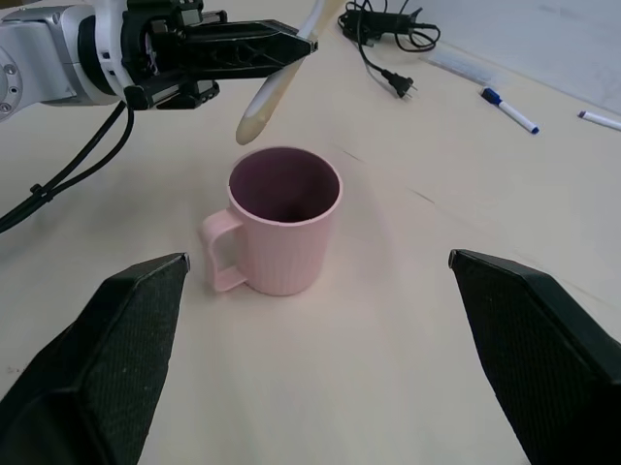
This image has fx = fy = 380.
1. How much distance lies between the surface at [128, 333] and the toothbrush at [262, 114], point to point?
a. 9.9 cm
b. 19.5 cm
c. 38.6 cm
b. 19.5 cm
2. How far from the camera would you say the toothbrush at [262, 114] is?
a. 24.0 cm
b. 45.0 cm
a. 24.0 cm
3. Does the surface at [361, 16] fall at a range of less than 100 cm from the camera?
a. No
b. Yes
b. Yes
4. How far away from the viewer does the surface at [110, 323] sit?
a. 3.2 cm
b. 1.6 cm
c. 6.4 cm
c. 6.4 cm
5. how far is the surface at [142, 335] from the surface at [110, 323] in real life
1.0 cm
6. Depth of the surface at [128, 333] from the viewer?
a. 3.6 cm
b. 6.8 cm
b. 6.8 cm
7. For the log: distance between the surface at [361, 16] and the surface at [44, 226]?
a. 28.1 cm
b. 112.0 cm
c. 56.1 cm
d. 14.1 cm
c. 56.1 cm
